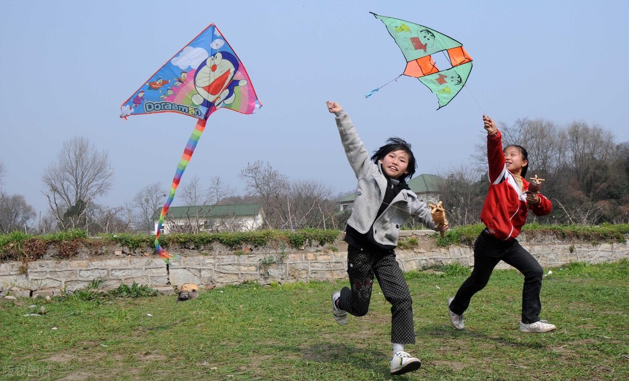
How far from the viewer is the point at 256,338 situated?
5145 millimetres

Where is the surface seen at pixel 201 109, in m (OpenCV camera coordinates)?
(-1.27, -0.91, 5.82)

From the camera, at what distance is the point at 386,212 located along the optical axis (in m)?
3.93

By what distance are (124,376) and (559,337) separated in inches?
145

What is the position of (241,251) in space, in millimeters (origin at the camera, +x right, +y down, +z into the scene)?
(-1410, 1177, 9969)

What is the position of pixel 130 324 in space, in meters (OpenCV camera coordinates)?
(-2.22, 1.62, 6.25)

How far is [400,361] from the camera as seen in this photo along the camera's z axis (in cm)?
354

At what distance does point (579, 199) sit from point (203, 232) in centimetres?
3067

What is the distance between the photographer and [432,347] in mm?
4449

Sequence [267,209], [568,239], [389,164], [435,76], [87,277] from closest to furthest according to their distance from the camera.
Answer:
[389,164], [435,76], [87,277], [568,239], [267,209]

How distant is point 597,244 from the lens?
40.7ft

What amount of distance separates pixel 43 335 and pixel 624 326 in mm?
5978

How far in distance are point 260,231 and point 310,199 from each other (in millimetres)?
18053

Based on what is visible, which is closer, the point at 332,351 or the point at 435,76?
the point at 332,351

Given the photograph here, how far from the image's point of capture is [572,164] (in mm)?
38312

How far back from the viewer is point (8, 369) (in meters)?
4.26

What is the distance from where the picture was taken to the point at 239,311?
269 inches

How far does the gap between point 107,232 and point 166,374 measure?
10.2 meters

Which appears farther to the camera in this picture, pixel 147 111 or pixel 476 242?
pixel 147 111

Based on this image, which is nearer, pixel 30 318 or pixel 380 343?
pixel 380 343

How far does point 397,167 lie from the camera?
13.7 feet

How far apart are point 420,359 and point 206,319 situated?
3.17m

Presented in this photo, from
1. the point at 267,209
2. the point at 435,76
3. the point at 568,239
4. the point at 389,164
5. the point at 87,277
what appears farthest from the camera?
the point at 267,209
